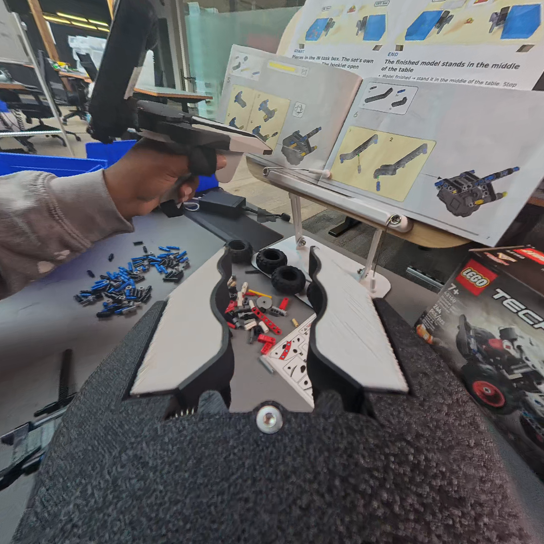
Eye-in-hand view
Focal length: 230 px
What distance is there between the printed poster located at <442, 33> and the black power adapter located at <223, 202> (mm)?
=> 454 millimetres
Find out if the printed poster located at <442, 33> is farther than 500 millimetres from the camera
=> no
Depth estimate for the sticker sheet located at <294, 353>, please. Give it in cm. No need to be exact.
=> 29 centimetres
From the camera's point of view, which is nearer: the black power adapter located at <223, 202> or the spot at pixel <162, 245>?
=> the spot at pixel <162, 245>
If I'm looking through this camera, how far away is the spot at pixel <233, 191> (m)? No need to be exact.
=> 2.51 metres
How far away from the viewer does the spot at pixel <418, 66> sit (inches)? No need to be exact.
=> 9 inches
